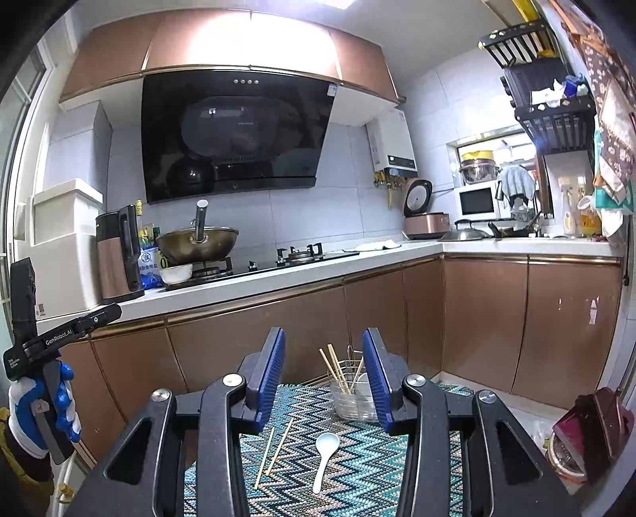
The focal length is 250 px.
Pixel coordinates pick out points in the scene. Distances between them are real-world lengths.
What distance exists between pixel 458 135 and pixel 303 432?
6.136 ft

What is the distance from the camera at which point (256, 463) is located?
14.94 inches

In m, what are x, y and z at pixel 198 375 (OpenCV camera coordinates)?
(-0.357, 0.299, 0.592)

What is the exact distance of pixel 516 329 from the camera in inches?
31.12

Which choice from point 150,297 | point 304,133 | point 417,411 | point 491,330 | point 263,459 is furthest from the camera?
point 304,133

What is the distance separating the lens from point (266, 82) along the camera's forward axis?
2.600 feet

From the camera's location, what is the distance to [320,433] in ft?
1.546

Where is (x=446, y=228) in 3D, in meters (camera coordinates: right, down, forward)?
(0.803, -0.277, 1.454)

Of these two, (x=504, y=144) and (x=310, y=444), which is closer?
(x=310, y=444)

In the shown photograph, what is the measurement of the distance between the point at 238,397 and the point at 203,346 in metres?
0.631

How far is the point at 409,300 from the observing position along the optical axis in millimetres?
995

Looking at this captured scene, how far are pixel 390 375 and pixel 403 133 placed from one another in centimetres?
188.1

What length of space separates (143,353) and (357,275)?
2.382ft

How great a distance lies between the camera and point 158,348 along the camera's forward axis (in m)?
0.529

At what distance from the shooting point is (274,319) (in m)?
0.701

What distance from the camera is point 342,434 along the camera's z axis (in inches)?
18.02

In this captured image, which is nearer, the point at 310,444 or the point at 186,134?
the point at 310,444

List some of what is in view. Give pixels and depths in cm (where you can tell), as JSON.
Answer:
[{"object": "dark red bin", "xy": [596, 430]}, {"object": "spoon", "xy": [326, 455], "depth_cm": 39.3}]
